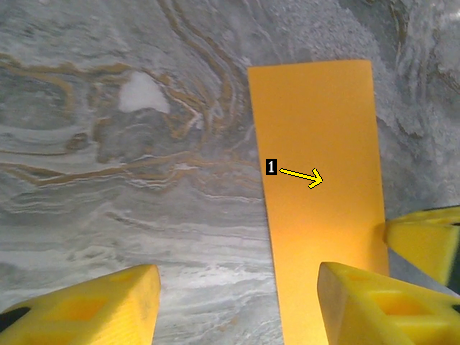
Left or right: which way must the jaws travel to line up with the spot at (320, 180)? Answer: right
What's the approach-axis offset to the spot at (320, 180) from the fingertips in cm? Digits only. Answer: 9.0
